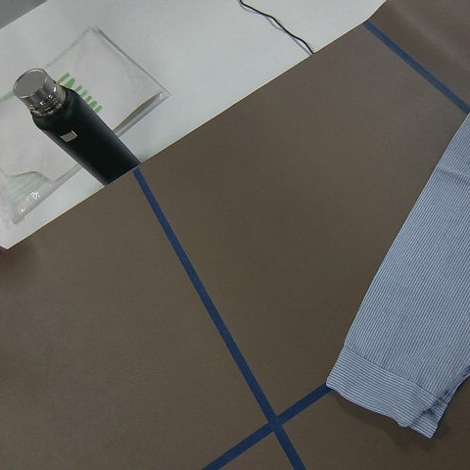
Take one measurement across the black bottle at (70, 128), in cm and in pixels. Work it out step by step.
Actual span ≈ 6.7 cm
Edge pixels: (56, 143), (90, 109)
Span in pixels = √((90 - 56)² + (143 - 109)²) = 48 px
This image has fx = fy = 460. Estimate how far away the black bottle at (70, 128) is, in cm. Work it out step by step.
Distance from the camera = focal length · actual span / span in pixels = 460 · 6.7 / 48 = 64.2 cm
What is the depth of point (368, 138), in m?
0.59
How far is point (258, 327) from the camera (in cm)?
51.6
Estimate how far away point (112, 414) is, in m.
0.51
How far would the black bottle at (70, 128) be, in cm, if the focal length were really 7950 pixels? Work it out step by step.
Distance from the camera = focal length · actual span / span in pixels = 7950 · 6.7 / 48 = 1109.7 cm
